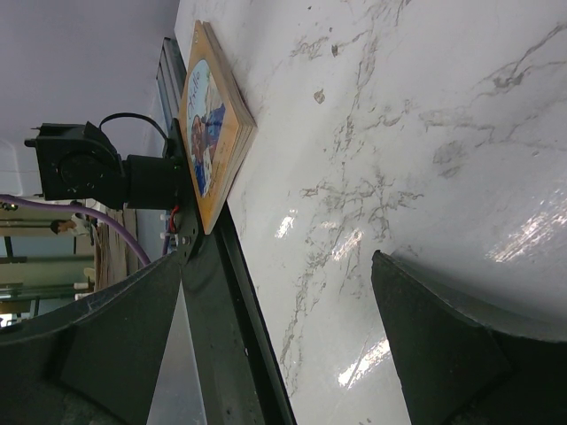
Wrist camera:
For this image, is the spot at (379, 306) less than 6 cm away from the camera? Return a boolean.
False
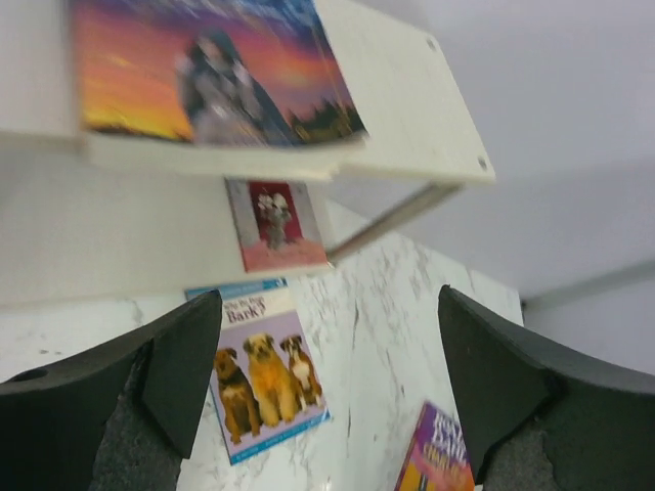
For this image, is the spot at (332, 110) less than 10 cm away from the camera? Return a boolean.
False
